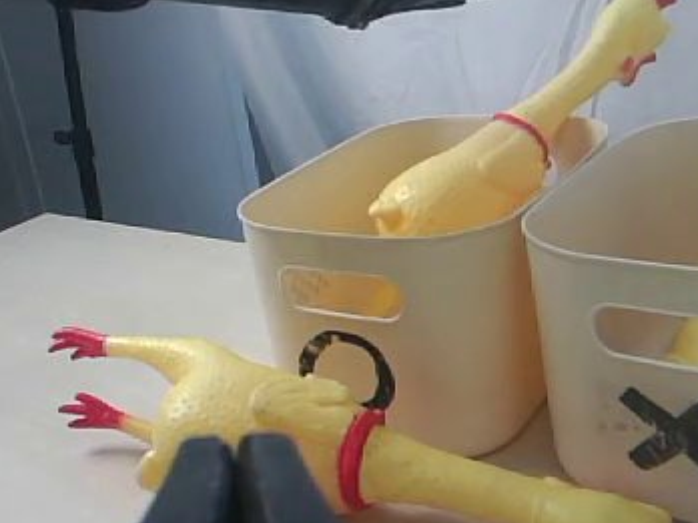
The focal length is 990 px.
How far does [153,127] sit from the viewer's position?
1489 mm

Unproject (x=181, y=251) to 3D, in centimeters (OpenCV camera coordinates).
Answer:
(-16.3, -1.0, 94.9)

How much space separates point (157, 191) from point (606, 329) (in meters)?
1.142

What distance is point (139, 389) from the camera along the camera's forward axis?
698 mm

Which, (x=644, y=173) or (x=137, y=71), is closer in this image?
(x=644, y=173)

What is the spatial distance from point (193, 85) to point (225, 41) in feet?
0.371

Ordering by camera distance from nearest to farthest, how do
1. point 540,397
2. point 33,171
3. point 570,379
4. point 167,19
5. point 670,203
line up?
1. point 570,379
2. point 540,397
3. point 670,203
4. point 167,19
5. point 33,171

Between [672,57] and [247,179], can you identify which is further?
[247,179]

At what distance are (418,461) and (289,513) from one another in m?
0.412

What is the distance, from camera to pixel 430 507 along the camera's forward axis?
0.538 meters

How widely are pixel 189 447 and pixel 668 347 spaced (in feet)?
1.417

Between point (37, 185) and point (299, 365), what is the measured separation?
1.495 m

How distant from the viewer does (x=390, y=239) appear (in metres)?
0.514

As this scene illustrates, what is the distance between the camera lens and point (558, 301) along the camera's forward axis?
49.2 cm

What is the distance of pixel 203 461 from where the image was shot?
106 millimetres

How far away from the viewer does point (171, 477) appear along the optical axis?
4.03 inches

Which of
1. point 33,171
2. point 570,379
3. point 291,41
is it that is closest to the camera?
point 570,379

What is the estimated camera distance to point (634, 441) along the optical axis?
1.637 feet

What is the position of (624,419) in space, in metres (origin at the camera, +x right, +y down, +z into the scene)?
(0.131, 0.076, 0.496)

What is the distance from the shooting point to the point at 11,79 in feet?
6.118

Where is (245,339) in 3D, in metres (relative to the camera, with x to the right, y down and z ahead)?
(-0.079, 0.060, 0.754)

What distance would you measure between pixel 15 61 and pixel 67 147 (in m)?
0.596

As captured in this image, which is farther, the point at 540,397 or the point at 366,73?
the point at 366,73
